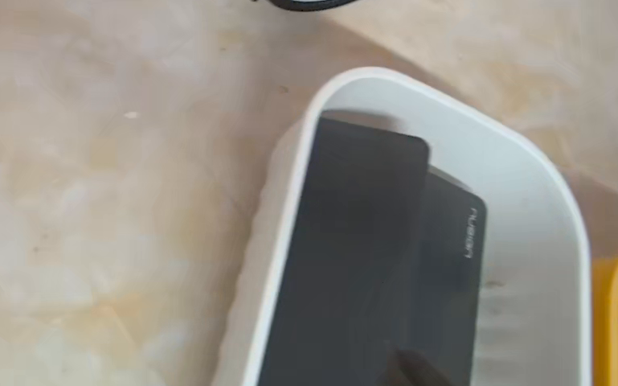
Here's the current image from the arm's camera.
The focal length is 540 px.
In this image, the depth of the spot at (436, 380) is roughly 101mm.
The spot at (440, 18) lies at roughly 419mm from the camera.
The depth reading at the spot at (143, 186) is 285mm.
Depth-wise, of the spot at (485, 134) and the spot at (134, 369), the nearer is the spot at (134, 369).
